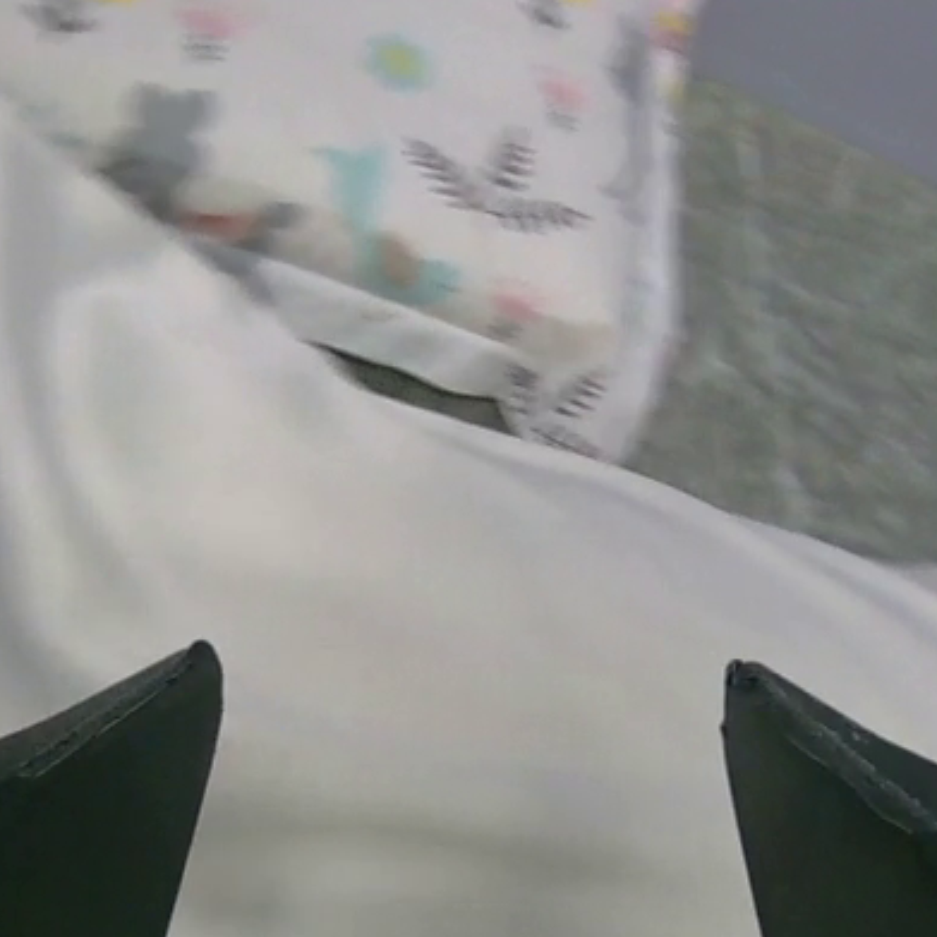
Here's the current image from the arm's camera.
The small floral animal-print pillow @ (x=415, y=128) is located 11.7 in from the end effector's fingertips.
